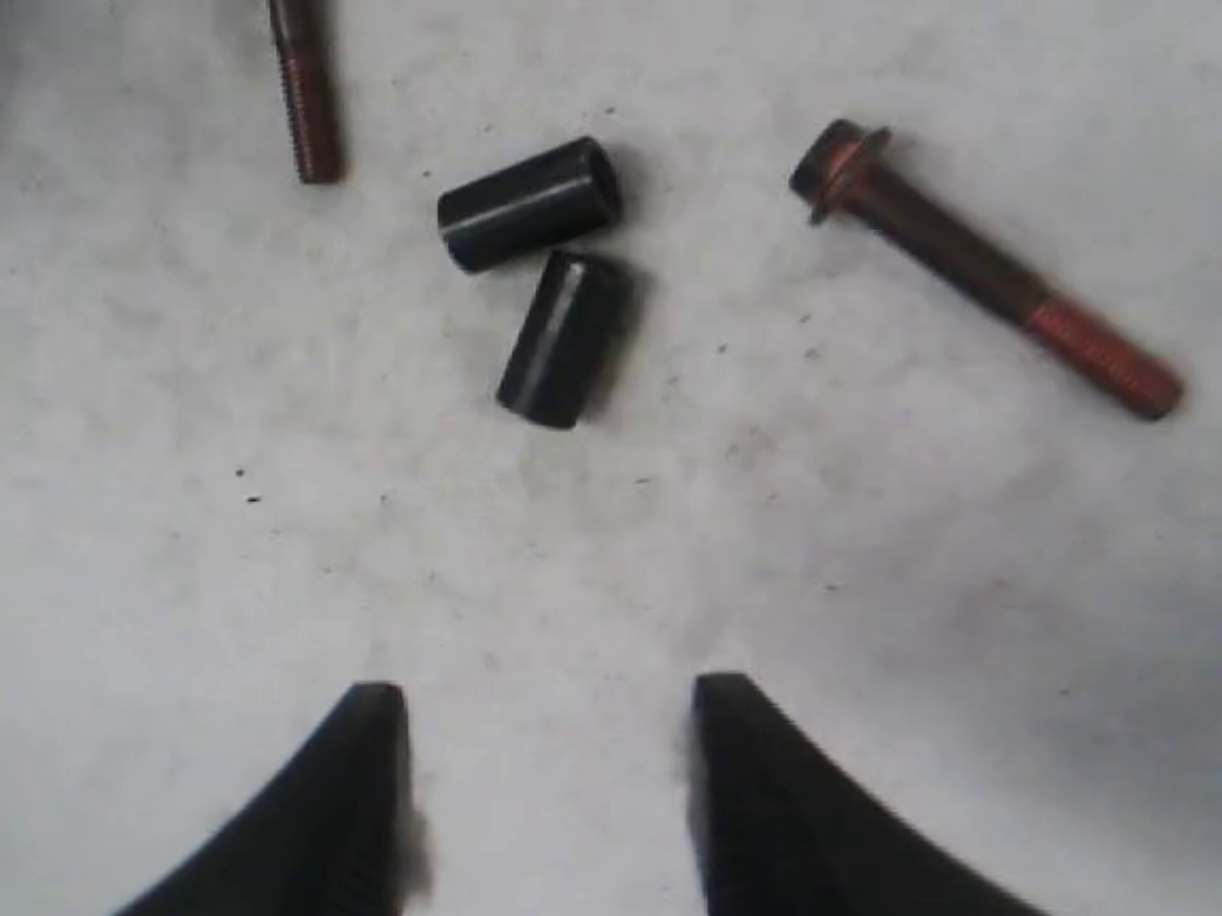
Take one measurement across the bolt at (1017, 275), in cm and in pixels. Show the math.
Physical size ≈ 6.8 cm
Edge pixels: (808, 152), (1145, 351)
Size in pixels = √((1145 − 808)² + (351 − 152)²) = 391 px
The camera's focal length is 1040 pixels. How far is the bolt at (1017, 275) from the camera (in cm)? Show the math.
Distance = focal length × physical size ÷ size in pixels = 1040 × 6.8 ÷ 391 = 18.1 cm
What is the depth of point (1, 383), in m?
0.280
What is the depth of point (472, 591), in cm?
23.9
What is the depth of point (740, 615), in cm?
21.7
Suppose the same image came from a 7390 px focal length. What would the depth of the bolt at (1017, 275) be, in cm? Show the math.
Distance = focal length × physical size ÷ size in pixels = 7390 × 6.8 ÷ 391 = 128.5 cm
